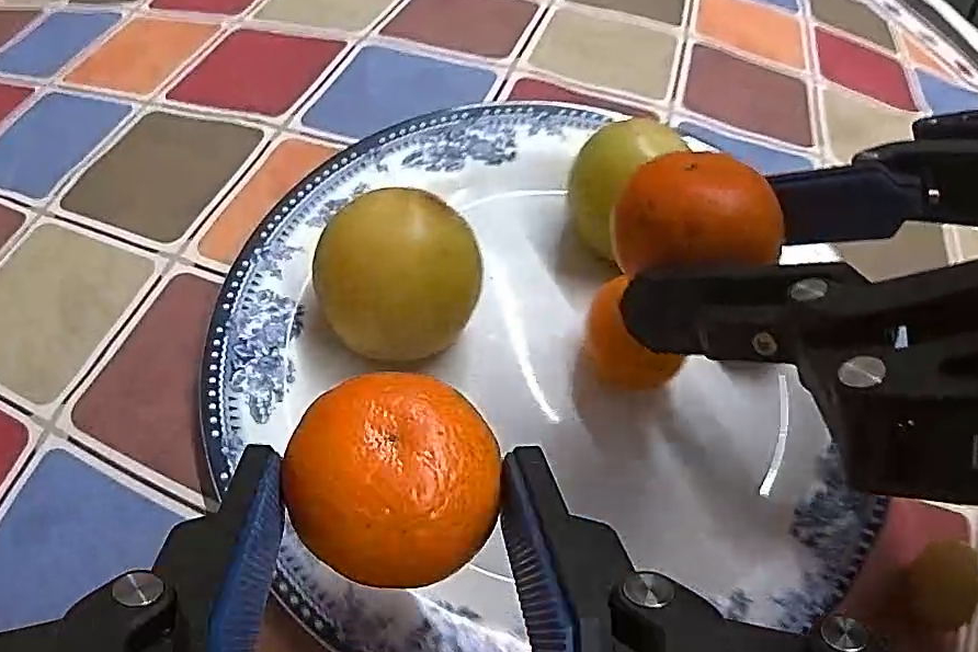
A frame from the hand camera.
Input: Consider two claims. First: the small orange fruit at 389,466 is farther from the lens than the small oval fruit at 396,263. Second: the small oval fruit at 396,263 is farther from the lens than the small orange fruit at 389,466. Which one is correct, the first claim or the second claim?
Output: the second claim
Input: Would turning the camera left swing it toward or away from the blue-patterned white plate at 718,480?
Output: away from
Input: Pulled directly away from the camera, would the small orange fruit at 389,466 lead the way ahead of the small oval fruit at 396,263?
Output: no
